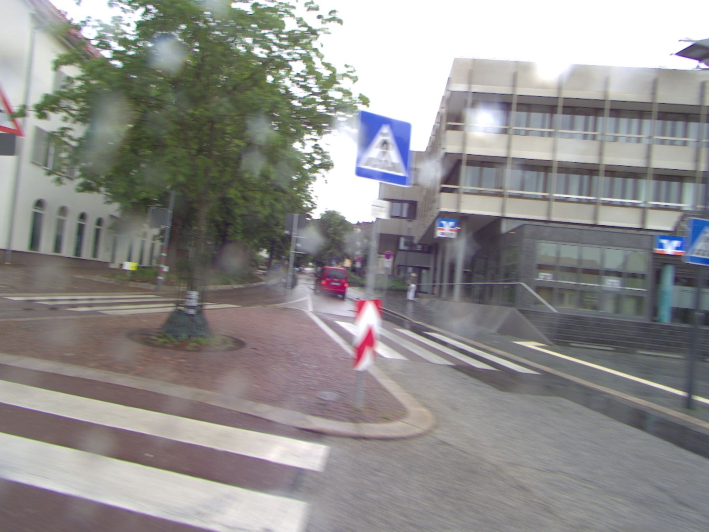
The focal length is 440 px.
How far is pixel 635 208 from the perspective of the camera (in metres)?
26.0

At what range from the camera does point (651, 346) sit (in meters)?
14.2

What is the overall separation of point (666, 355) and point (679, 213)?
1460cm

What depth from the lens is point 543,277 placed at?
21.1m

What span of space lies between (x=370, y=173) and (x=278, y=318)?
881 centimetres

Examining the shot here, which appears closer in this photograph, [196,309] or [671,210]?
[196,309]

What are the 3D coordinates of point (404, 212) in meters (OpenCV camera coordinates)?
(5.79, -6.03, 51.76)

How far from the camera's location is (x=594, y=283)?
20936 mm

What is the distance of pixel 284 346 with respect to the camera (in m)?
8.18

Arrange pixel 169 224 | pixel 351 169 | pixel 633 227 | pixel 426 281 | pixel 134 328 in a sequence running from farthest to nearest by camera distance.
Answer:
1. pixel 426 281
2. pixel 633 227
3. pixel 169 224
4. pixel 134 328
5. pixel 351 169

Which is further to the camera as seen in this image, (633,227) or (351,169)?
(633,227)

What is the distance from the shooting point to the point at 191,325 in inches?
282

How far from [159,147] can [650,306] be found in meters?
22.1

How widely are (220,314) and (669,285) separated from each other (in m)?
20.7

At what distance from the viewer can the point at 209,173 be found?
744cm

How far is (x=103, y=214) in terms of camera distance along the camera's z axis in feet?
83.2

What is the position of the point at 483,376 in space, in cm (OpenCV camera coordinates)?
(242, 201, 832)

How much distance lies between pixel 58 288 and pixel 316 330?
8.61 meters

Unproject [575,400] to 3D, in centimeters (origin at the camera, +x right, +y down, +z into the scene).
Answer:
(373, 220, 750)

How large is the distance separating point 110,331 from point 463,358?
7.45 meters

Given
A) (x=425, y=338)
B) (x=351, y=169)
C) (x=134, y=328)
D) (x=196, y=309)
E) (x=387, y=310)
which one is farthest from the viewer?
(x=387, y=310)

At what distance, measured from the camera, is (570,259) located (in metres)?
21.0

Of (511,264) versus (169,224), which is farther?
(511,264)
